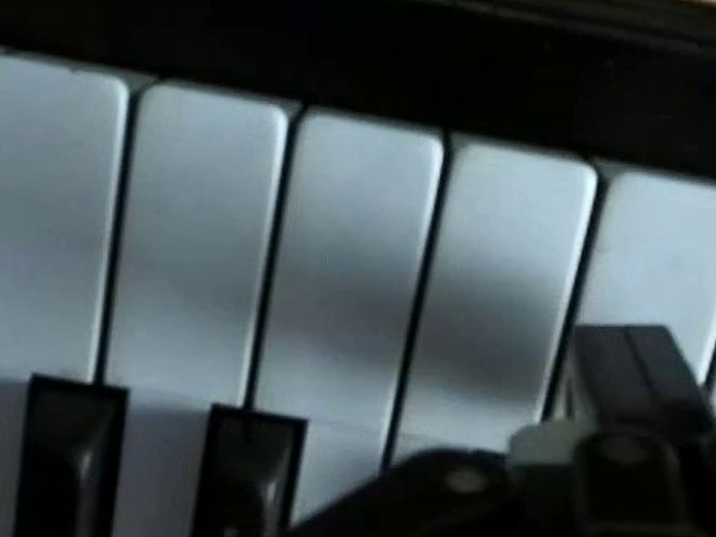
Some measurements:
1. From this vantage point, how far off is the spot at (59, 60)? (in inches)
~7.0 in.
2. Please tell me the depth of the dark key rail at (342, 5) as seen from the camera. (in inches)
~6.9 in.
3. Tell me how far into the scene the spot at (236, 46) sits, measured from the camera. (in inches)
~7.0 in.
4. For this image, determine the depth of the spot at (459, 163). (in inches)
~6.6 in.
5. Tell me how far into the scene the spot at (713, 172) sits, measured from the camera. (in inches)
~7.1 in.
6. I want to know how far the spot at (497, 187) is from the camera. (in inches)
~6.6 in.
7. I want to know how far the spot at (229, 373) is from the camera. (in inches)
~7.0 in.
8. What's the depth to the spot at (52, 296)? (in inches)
~6.9 in.
